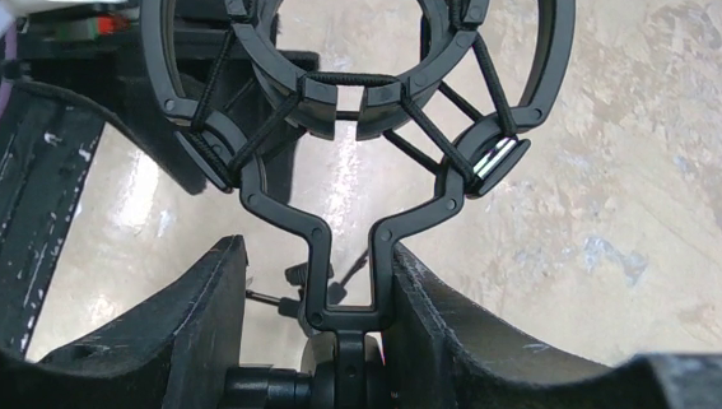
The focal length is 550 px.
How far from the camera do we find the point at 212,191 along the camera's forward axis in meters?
0.43

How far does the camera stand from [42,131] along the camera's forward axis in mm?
417

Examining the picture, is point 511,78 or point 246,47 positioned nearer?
point 246,47

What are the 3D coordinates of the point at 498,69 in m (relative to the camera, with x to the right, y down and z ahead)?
(0.124, -0.123, 0.510)

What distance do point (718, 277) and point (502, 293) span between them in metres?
0.20

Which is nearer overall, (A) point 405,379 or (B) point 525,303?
(A) point 405,379

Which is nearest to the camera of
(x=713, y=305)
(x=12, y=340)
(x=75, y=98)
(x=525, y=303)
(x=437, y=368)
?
(x=437, y=368)

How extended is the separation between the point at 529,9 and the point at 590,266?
24.6 centimetres

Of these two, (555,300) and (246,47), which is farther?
(555,300)

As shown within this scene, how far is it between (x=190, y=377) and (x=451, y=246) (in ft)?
1.31

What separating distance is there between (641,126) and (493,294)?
0.716 feet

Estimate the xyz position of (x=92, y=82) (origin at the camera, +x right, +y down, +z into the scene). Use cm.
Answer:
(-13.0, -5.9, 25.4)

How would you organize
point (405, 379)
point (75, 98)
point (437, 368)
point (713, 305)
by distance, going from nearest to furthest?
point (437, 368) → point (405, 379) → point (75, 98) → point (713, 305)

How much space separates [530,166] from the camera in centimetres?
49.2

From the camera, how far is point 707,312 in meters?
0.49

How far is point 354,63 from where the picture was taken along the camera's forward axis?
0.48m

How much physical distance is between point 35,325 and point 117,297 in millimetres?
60

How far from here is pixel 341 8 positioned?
1.631 feet

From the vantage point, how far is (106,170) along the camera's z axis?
16.65 inches

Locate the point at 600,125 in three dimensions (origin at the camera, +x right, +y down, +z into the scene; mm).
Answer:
(216, -72, 515)

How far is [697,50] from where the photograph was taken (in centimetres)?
55.7

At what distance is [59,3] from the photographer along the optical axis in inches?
7.41

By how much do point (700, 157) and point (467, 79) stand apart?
0.745 feet
